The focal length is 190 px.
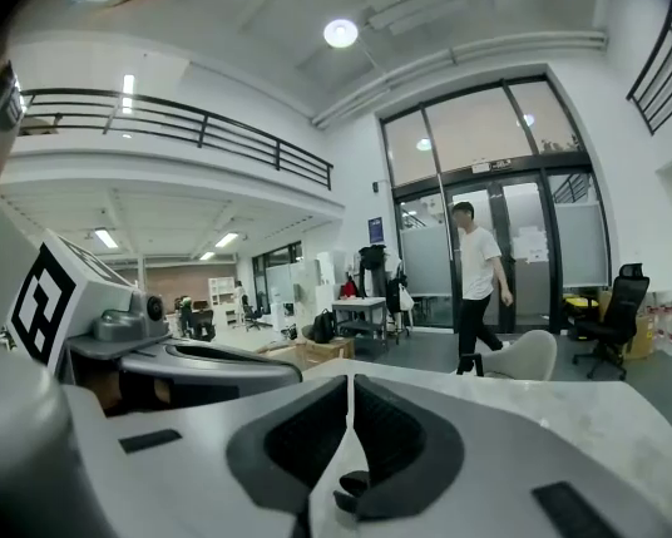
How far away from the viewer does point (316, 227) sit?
4257mm

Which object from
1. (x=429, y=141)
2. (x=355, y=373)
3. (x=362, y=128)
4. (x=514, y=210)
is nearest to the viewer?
(x=355, y=373)

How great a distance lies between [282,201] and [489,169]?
3185 millimetres

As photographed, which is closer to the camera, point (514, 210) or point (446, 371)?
point (446, 371)

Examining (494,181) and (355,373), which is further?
(494,181)

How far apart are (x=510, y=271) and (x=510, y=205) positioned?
0.99 meters

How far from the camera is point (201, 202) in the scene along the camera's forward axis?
278.1cm

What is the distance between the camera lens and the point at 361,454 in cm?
28.3

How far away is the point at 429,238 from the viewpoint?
2.96 m

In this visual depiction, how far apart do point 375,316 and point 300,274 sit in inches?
80.13

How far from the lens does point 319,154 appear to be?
3.74m

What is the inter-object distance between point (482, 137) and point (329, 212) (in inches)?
117.37

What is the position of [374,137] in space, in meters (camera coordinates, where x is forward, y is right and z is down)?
(3.234, 0.682, -2.538)

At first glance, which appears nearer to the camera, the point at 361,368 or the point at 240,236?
the point at 361,368

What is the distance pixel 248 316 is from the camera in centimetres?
475.1

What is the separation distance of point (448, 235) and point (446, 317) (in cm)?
137.1

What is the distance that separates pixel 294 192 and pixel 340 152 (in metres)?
1.67

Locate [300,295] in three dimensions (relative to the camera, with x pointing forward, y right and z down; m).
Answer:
(4.034, -0.772, 0.561)

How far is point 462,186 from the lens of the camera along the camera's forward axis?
255.3 cm

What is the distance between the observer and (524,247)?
197.2 centimetres

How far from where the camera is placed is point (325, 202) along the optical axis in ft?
11.46

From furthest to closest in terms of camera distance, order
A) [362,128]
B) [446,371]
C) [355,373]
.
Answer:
[362,128], [446,371], [355,373]

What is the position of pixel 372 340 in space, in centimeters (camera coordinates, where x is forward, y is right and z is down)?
(286.5, 58.6, 114.7)
